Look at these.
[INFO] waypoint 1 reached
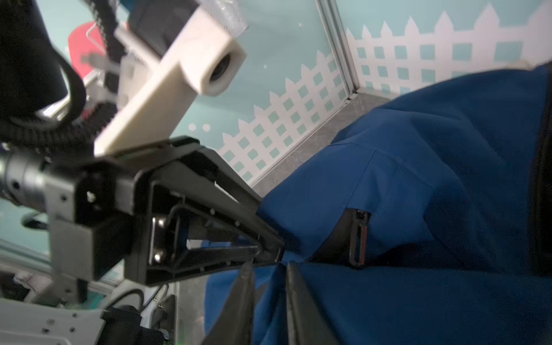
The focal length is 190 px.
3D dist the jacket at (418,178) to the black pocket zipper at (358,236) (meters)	0.050
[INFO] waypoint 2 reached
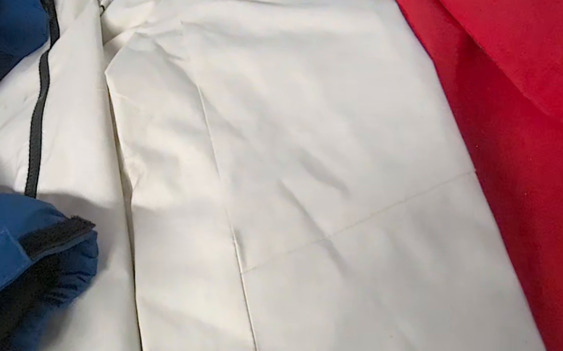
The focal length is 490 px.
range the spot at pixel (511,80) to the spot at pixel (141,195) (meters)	0.196
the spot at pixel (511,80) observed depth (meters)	0.280
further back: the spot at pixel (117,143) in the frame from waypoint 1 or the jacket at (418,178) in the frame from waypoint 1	jacket at (418,178) in the frame from waypoint 1
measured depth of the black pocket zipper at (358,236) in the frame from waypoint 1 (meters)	0.124
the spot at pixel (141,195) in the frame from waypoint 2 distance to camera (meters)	0.264
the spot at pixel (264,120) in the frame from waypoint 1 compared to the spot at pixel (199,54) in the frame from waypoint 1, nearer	spot at pixel (199,54) in the frame from waypoint 1
